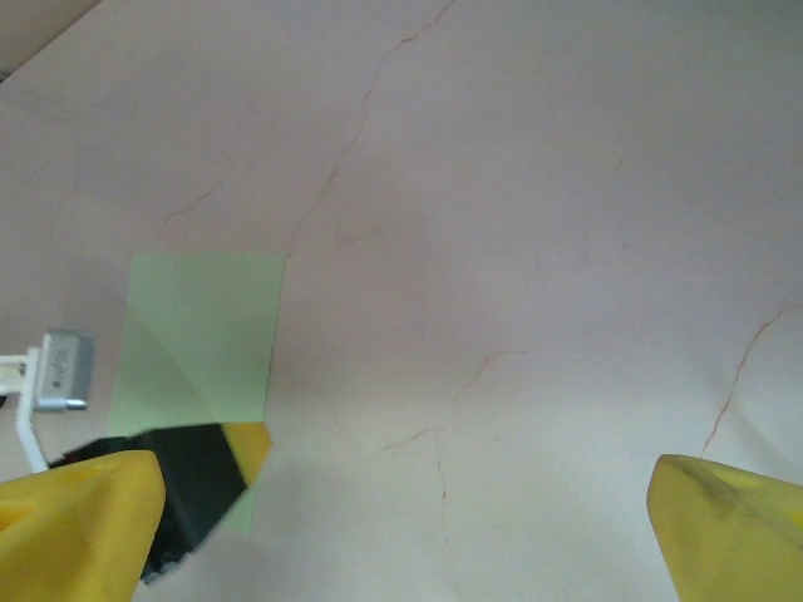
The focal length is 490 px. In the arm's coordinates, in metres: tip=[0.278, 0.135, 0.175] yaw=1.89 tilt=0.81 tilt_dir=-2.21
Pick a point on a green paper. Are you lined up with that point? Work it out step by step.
Green paper: at (198, 326)
Going straight down, the gripper lands at: (584, 422)
Offset right in the image ≈ -0.289 m
Offset up in the image ≈ 0.061 m
Image right, in the arm's axes = (cos(yaw), sin(yaw)) = (cos(1.89), sin(1.89)) = (-0.314, 0.949)
Image up, in the arm's axes = (-sin(yaw), cos(yaw)) = (-0.949, -0.314)
Move = offset right × image right + offset up × image up = -0.289 × (-0.314, 0.949) + 0.061 × (-0.949, -0.314) = (0.033, -0.293) m
New position = tip + move = (0.278, 0.135) + (0.033, -0.293) = (0.311, -0.158) m
Distance to move = √(0.033² + (-0.293)²) = 0.295 m
Lined up (within 0.02 m)? 0.295 ≥ 0.02, so no
